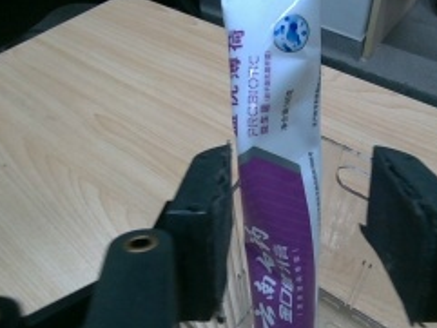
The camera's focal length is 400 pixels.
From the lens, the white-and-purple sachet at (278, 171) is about 0.091 m away.
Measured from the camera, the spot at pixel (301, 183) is 0.092 m away.
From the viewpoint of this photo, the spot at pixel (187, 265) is 0.074 m away.
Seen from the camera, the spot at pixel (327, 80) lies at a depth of 0.376 m.
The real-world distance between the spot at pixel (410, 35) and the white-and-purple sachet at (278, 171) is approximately 1.675 m.
